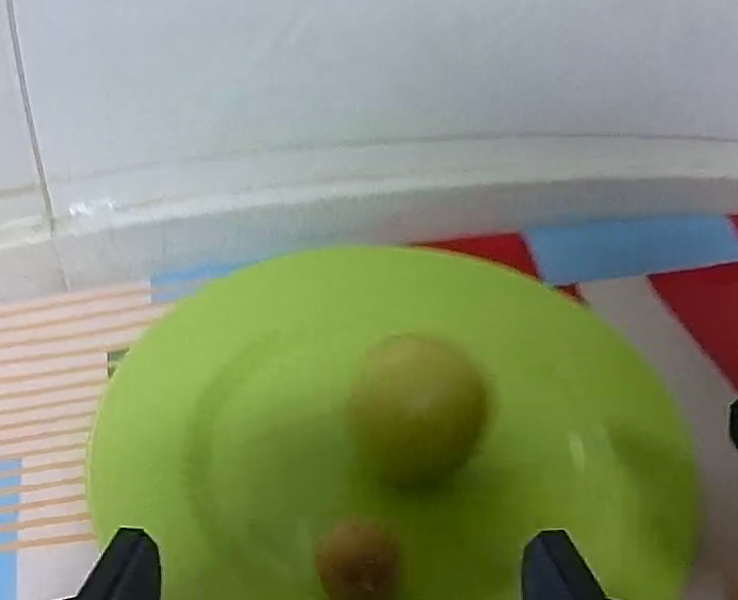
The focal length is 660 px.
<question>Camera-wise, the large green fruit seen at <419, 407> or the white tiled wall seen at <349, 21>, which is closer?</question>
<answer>The large green fruit.</answer>
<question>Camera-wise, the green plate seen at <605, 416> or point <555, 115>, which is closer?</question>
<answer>The green plate seen at <605, 416>.</answer>
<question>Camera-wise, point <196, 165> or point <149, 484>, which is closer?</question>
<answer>Point <149, 484>.</answer>
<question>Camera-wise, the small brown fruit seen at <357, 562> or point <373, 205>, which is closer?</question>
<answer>The small brown fruit seen at <357, 562>.</answer>
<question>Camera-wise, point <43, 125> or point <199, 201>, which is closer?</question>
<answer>Point <43, 125>.</answer>
